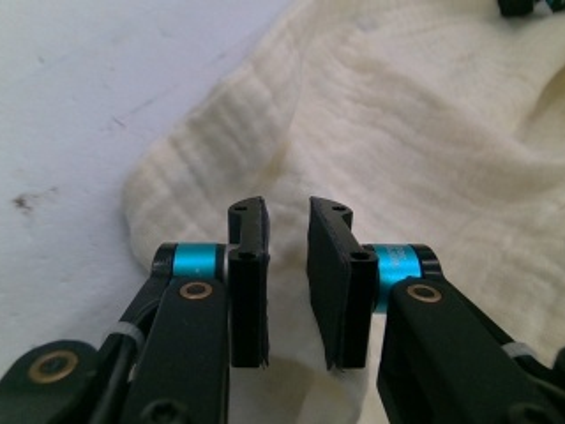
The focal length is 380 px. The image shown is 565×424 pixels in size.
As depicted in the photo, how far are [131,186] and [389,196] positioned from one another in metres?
0.091

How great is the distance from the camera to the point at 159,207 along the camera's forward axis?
10.1 centimetres

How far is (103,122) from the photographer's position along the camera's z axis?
13.1 cm

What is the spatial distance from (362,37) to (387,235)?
103mm

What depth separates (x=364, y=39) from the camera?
0.598 ft

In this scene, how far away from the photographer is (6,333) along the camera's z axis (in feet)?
0.315

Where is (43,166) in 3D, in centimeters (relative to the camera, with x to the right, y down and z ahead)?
(-7.8, -1.5, 11.8)

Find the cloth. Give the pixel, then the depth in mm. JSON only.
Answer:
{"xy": [440, 151], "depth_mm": 164}

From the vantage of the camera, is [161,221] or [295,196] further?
[295,196]

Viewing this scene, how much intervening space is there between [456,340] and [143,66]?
140 mm

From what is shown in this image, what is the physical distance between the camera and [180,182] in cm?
10.9

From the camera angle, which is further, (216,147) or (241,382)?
(216,147)

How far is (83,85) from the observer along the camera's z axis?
135mm

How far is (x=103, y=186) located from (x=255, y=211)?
6.0cm

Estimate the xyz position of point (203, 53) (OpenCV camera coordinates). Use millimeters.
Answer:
(-33, -66, 157)

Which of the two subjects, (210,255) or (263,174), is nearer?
(210,255)

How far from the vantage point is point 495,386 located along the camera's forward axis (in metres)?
0.053

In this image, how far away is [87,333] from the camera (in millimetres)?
102
